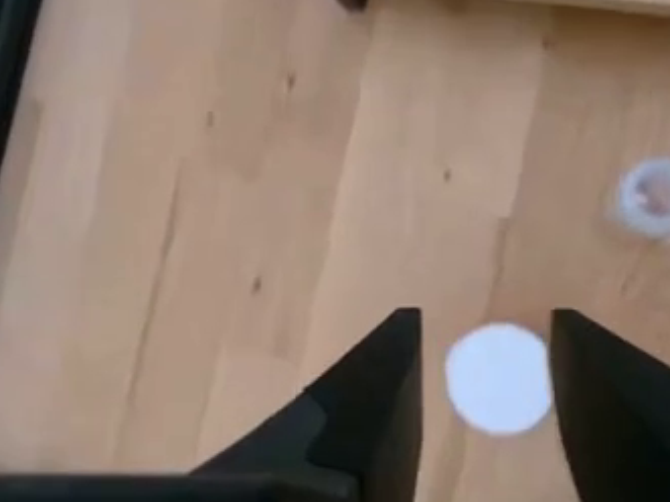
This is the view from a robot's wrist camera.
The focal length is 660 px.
which is deeper pixel 628,270 or pixel 195,300
Reply in plain English. Pixel 195,300, it's more distant.
Figure out whether pixel 152,280 or pixel 636,57 is nearer the camera. Reply in plain English. I'd say pixel 636,57.
How far does the camera sit from pixel 98,225? Reply in plain English. About 15.8 inches from the camera.
Estimate the distance that separates pixel 152,280 and pixel 195,300. Reply in plain English. ~1.1 inches
I want to know how far pixel 383,256 is from the camera. Reply in plain English. Pixel 383,256 sits about 13.7 inches away.
What's the depth to pixel 164,102? Reply in plain English. About 15.5 inches from the camera.
Measure the straight-line distance from pixel 636,57 to pixel 164,102. Reply in plain English. approx 10.4 inches
